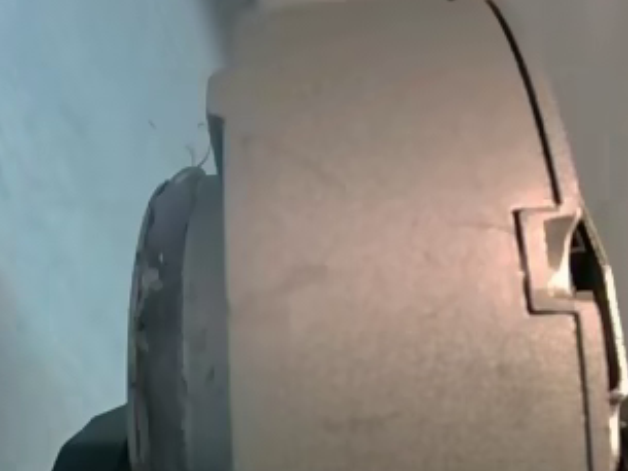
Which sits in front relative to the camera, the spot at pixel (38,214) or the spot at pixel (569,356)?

The spot at pixel (569,356)

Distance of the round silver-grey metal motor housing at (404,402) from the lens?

2.6 inches

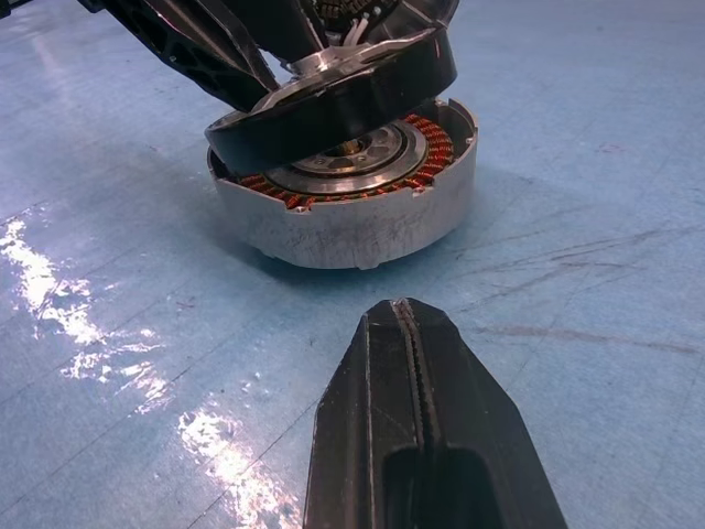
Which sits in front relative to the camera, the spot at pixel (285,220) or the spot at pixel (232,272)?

The spot at pixel (285,220)

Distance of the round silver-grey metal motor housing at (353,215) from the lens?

5.0 inches

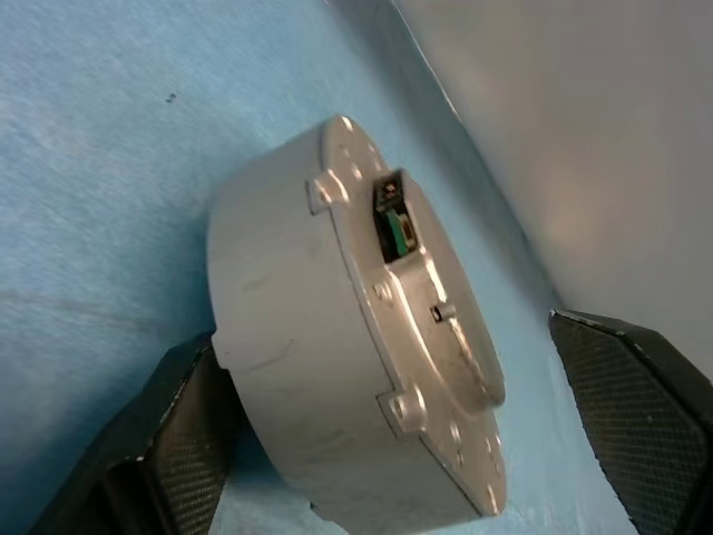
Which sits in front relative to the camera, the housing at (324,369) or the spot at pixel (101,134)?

The housing at (324,369)

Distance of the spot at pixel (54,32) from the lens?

3.7 inches

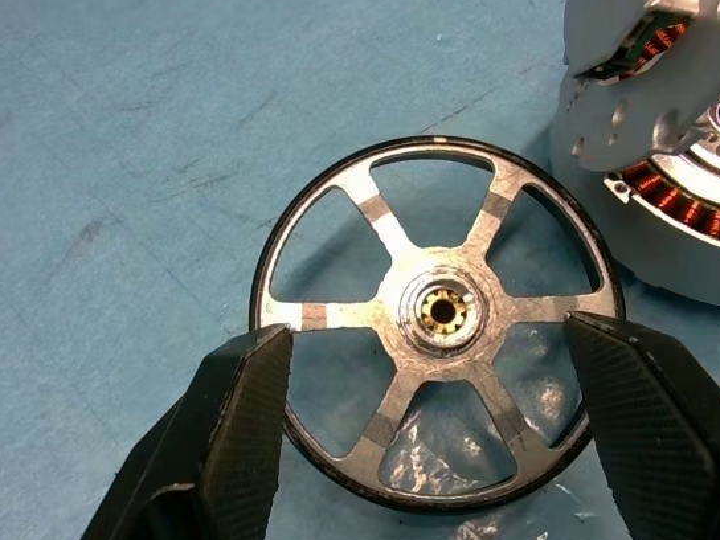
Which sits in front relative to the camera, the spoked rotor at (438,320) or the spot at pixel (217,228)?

The spoked rotor at (438,320)

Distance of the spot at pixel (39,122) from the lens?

7.3 inches

